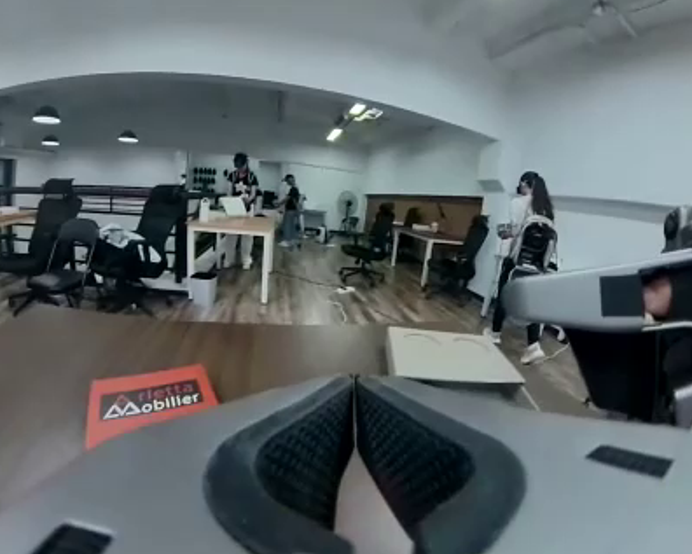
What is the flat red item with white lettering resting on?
A brown tabletop

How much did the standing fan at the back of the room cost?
Can't tell from the photo

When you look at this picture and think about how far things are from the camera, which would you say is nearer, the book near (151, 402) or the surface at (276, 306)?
the book near (151, 402)

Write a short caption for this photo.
A gripper's view over a table in an open office where several people are standing.

